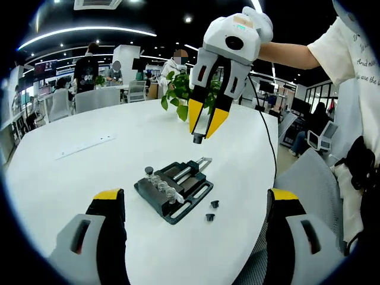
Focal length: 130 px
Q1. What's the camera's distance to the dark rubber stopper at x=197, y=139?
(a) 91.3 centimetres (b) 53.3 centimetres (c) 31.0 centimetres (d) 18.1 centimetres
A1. d

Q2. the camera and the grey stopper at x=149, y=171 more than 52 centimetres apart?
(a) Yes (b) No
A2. b

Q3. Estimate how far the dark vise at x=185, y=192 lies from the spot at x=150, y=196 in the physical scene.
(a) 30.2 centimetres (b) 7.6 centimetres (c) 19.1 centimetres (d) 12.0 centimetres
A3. b

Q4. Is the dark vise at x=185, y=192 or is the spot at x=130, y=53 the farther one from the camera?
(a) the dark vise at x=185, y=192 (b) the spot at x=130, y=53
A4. b

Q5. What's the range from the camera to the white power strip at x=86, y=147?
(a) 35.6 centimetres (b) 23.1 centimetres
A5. a

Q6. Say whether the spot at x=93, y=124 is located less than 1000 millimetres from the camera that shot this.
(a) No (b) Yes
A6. b

